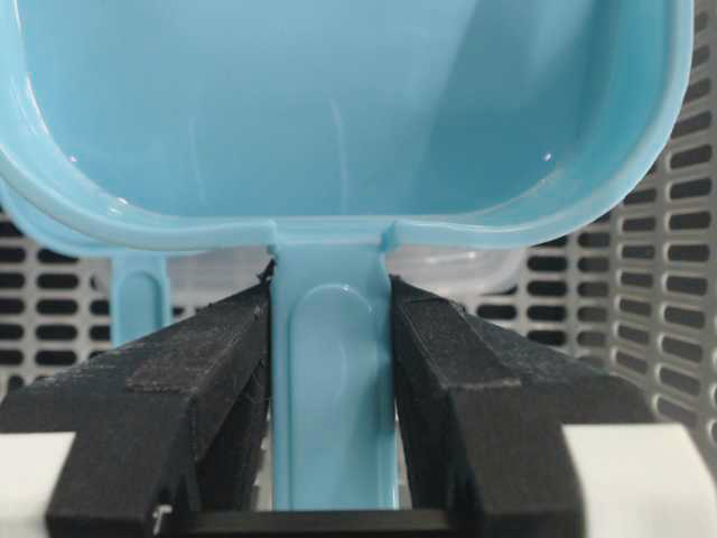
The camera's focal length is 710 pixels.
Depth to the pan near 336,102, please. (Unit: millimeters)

175mm

